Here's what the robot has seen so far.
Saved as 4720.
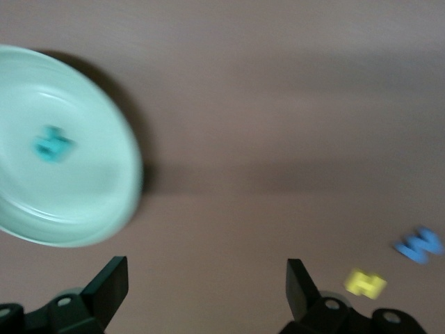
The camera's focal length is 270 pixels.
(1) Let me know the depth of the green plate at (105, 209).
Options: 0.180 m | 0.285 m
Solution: 0.285 m
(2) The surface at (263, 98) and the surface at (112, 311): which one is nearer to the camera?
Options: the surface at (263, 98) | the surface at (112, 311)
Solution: the surface at (112, 311)
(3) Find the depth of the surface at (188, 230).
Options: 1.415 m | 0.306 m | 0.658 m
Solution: 0.306 m
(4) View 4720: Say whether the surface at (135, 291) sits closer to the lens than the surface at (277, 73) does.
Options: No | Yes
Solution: No
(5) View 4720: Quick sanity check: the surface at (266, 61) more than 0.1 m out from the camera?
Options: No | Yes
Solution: Yes
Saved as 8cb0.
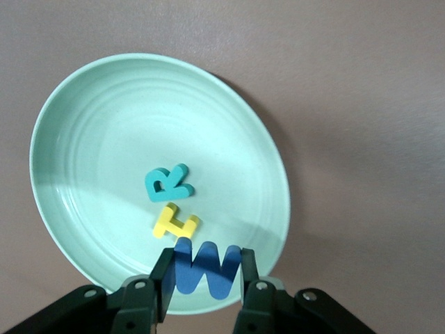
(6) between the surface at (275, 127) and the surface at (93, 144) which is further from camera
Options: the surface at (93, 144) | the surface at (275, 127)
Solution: the surface at (93, 144)
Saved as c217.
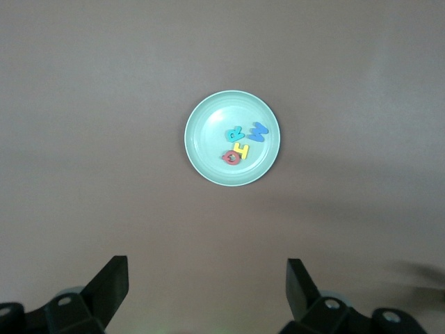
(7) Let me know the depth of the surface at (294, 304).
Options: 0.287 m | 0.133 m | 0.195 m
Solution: 0.133 m
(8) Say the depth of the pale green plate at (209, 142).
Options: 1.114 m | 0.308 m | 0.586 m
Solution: 0.586 m
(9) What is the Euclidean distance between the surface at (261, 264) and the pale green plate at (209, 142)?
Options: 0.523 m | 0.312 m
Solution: 0.312 m
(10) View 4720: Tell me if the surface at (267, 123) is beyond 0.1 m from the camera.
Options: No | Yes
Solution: Yes
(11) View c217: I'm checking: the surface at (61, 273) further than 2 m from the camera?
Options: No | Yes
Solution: No
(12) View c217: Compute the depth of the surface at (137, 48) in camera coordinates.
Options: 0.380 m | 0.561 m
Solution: 0.561 m
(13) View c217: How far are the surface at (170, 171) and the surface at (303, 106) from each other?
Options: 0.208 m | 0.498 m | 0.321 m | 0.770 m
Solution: 0.321 m
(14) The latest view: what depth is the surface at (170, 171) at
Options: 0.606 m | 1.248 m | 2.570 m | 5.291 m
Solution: 0.606 m
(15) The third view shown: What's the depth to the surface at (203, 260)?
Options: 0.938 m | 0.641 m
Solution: 0.641 m
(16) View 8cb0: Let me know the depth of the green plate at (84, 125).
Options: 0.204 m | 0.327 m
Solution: 0.204 m
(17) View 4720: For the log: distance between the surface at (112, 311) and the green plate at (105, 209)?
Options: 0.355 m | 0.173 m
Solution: 0.173 m
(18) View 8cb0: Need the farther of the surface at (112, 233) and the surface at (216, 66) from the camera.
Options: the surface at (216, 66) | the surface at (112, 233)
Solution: the surface at (112, 233)
